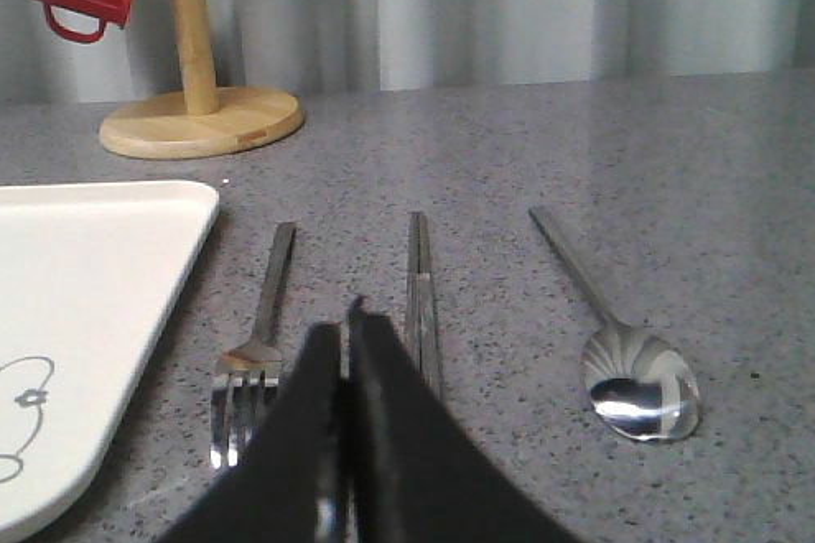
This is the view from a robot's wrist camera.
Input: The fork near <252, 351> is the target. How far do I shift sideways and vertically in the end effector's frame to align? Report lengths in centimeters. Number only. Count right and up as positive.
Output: -3.4, -9.6
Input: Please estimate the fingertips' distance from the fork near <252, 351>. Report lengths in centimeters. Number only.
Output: 18.0
